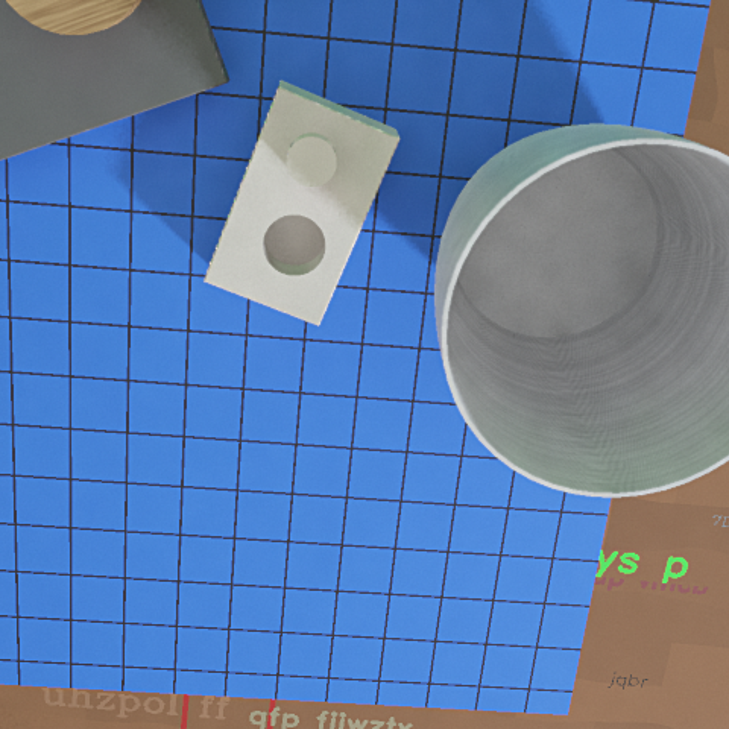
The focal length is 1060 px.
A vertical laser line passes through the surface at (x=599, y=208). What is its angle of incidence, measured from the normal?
~0 deg
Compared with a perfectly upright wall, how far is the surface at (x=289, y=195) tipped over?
~90 deg
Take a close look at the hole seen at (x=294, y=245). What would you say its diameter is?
~2 cm
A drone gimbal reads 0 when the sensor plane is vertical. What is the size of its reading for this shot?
~69 deg
